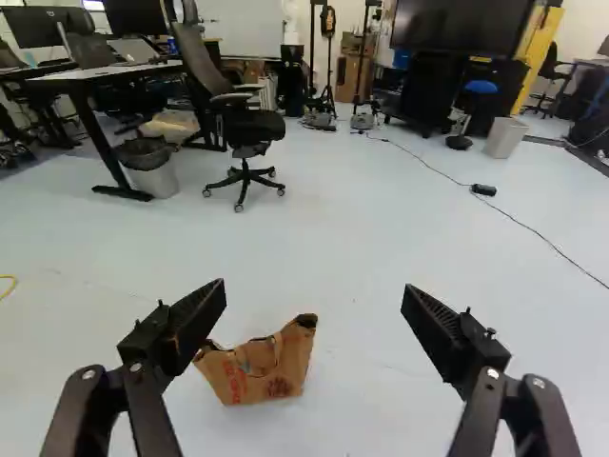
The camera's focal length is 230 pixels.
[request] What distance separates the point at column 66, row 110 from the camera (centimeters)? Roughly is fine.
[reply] About 343 centimeters
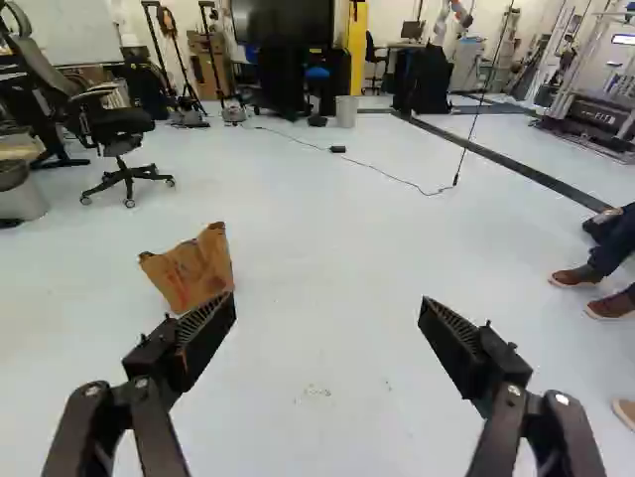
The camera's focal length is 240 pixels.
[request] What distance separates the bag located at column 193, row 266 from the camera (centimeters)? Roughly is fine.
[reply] About 110 centimeters
